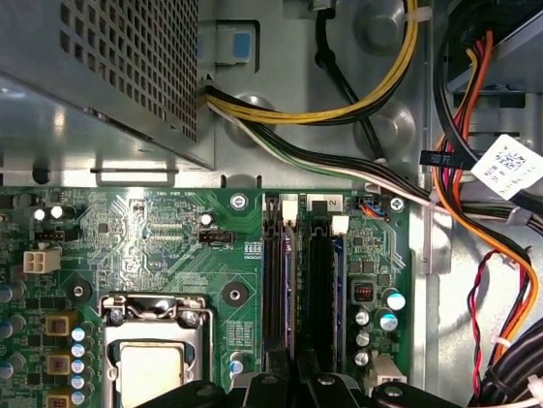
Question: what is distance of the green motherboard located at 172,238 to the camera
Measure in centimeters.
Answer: The green motherboard located at 172,238 sits 18.0 centimeters from the camera.

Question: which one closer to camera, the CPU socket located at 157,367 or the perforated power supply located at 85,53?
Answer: The CPU socket located at 157,367 and the perforated power supply located at 85,53 differ in depth, and the closer of them is the perforated power supply.

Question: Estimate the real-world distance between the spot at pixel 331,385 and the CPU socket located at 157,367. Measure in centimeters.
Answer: Straight-line distance, the spot at pixel 331,385 to the CPU socket located at 157,367: 9.9 centimeters.

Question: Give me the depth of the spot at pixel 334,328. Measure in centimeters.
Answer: The spot at pixel 334,328 has a depth from the camera of 15.7 centimeters.

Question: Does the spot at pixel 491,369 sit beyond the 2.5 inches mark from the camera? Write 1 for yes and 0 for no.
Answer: 1

